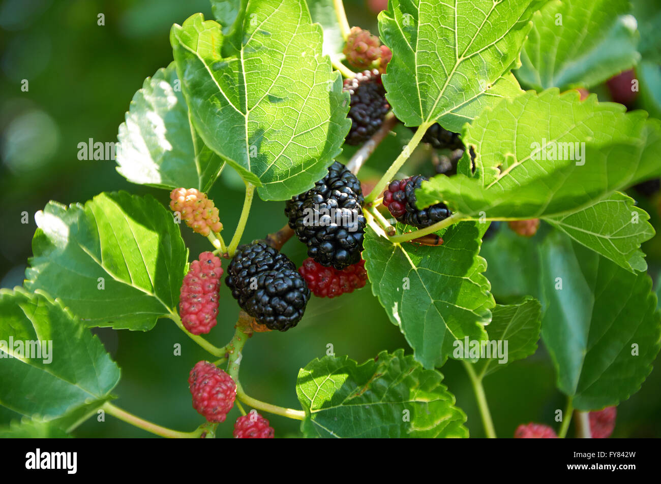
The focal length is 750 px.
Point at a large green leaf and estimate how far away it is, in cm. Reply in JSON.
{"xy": [377, 399], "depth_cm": 18.1}
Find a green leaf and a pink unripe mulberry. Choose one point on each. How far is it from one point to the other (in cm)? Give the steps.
Green leaf: at (265, 95), depth ≈ 17.2 cm
Pink unripe mulberry: at (201, 294), depth ≈ 18.3 cm
Offset in the image plane ≈ 5.0 cm
Depth offset = 18.3 - 17.2 = 1.1 cm
Total distance = √(offset in the image plane² + depth offset²) = √(5.0² + 1.1²) = 5.1 cm
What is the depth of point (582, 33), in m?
0.221
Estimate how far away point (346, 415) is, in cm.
18.2
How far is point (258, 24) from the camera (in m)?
0.165
